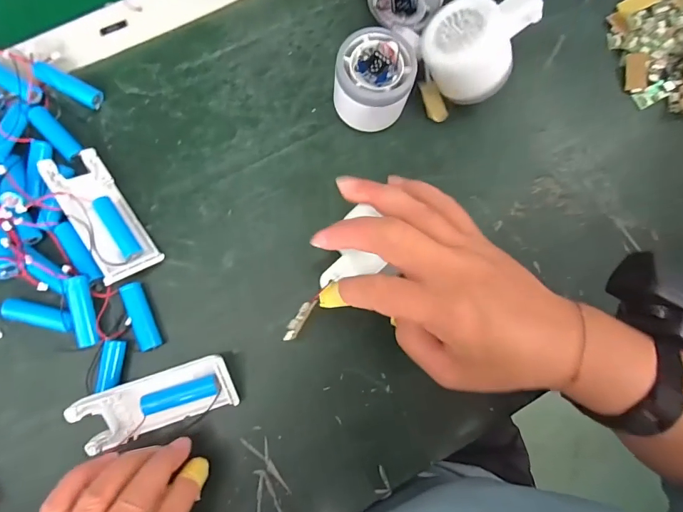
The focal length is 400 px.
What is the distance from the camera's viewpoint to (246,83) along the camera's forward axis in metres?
0.34

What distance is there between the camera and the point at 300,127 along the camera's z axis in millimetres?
332

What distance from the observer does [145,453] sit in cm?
24.6

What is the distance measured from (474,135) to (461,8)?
3.83 inches

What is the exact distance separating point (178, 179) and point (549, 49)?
341 millimetres

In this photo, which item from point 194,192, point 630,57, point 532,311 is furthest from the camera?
point 630,57

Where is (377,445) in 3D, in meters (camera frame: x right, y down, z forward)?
(0.026, 0.139, 0.294)

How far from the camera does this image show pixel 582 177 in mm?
341

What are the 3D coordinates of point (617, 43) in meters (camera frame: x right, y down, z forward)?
(0.244, -0.189, 0.359)

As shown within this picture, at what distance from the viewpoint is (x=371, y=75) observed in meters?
0.29

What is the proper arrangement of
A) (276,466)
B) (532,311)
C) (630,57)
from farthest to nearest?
(630,57) > (276,466) > (532,311)

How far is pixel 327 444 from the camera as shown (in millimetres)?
293

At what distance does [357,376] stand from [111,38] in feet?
1.12

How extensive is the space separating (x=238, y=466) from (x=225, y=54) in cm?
32.9

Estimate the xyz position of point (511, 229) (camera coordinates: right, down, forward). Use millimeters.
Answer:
(138, -22, 329)

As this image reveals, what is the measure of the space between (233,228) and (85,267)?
110 mm

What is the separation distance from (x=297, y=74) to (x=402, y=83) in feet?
0.33

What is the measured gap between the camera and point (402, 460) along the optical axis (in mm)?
292

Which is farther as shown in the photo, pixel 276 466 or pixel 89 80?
pixel 89 80

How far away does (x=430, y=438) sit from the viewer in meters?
0.30

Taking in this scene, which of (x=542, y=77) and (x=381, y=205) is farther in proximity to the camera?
(x=542, y=77)

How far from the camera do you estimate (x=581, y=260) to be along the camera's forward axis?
1.066 feet

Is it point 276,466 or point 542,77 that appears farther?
point 542,77
